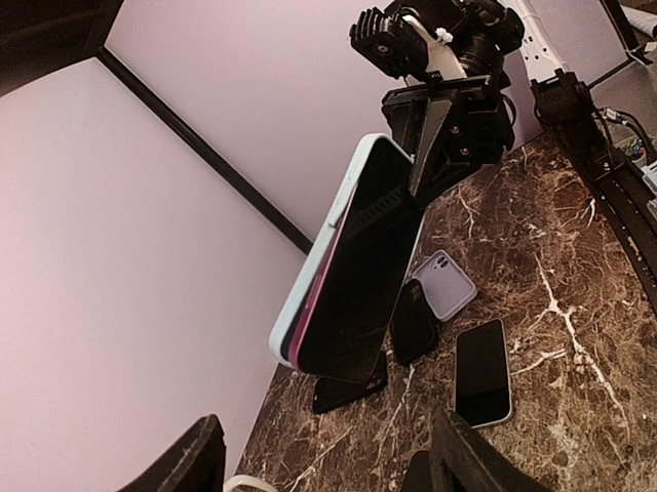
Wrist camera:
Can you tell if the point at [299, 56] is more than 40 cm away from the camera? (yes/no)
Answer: yes
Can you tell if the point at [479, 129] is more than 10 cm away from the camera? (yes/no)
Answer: yes
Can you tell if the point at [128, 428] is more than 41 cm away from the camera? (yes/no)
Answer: yes
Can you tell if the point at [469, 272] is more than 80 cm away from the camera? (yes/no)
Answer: no
